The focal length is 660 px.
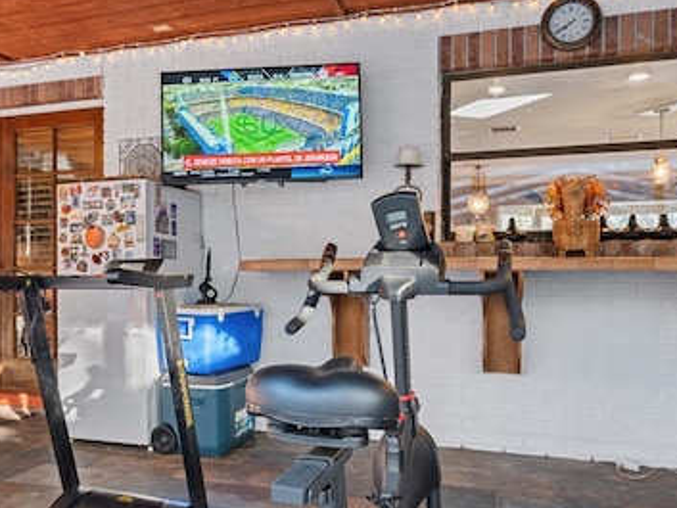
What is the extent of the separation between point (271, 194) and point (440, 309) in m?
1.37

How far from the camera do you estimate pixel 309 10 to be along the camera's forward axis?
433 cm

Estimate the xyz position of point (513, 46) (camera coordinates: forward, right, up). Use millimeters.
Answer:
(4213, 1041, 1257)

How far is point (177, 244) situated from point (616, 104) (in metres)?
2.85

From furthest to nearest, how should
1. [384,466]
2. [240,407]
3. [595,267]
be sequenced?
[240,407] → [595,267] → [384,466]

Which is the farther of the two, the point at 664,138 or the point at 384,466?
the point at 664,138

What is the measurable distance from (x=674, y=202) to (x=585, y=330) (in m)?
0.88

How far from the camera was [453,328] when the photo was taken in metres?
4.27

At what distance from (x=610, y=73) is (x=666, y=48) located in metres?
0.30

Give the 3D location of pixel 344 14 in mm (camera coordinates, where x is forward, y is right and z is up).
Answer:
(4407, 21, 1568)

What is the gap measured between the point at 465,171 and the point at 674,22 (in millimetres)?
1371

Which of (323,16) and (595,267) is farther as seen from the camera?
(323,16)

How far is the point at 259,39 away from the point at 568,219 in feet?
7.76

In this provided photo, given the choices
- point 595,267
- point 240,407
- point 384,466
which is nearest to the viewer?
point 384,466

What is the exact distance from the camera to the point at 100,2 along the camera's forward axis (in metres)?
4.05

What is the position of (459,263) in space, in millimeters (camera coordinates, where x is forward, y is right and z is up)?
(3552, 619, -54)

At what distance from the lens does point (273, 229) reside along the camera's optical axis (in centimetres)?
454

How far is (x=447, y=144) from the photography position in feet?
14.1

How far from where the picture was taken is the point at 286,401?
4.30 feet

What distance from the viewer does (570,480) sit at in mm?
3636

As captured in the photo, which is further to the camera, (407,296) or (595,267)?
(595,267)

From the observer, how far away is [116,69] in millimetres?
4859

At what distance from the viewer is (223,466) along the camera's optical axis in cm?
370
